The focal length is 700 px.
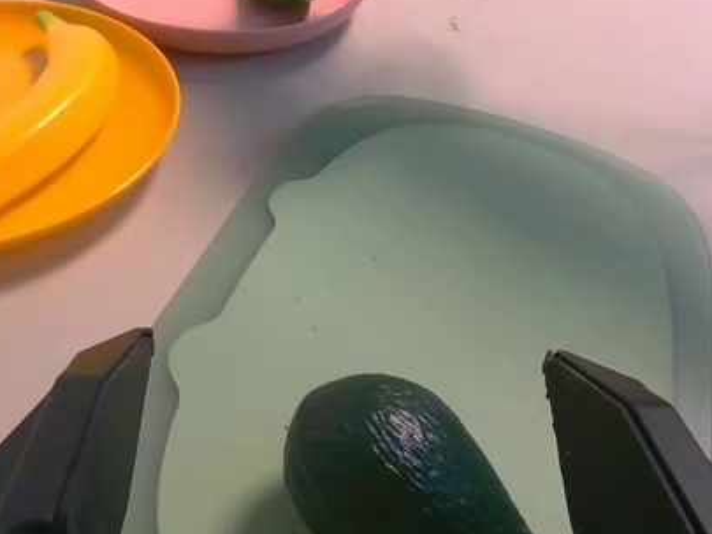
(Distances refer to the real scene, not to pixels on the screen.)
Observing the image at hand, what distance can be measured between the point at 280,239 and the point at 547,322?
114 millimetres

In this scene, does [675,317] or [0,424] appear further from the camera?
[675,317]

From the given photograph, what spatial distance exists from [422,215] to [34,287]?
0.551 ft

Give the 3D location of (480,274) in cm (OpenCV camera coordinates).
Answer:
(5.1, 0.4, 29.3)

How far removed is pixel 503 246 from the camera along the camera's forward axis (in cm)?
30.7

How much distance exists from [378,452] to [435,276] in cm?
13.1

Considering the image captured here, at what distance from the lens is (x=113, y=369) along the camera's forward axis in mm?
100

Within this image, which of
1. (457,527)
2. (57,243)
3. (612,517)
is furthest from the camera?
(57,243)

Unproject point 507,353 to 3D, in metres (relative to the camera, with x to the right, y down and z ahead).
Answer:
(0.056, 0.033, 0.264)

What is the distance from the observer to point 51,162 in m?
0.301

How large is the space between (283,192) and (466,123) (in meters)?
0.113

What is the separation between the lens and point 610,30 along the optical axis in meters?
0.464

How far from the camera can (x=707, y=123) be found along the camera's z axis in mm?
397

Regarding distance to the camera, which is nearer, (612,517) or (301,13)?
(612,517)

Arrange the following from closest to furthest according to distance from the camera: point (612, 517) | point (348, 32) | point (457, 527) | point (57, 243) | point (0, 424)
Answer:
1. point (612, 517)
2. point (457, 527)
3. point (0, 424)
4. point (57, 243)
5. point (348, 32)

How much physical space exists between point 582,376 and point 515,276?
0.599 feet

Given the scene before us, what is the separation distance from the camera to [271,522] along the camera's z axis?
20.6 centimetres

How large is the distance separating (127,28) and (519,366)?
26.8cm

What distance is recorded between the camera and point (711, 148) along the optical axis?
381 mm

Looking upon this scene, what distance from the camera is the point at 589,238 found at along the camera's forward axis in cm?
31.7

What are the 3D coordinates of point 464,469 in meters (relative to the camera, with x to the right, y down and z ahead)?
(0.027, 0.051, 0.172)

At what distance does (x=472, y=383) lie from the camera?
253mm

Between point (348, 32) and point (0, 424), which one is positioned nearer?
point (0, 424)
